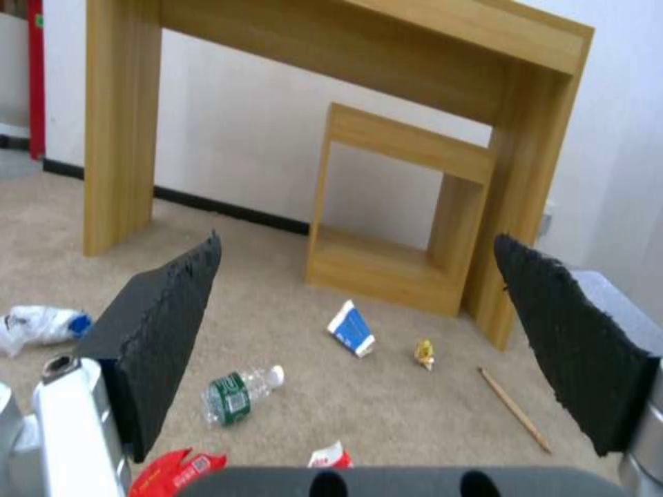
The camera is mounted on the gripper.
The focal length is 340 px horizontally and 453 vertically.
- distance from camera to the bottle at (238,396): 62.9 cm
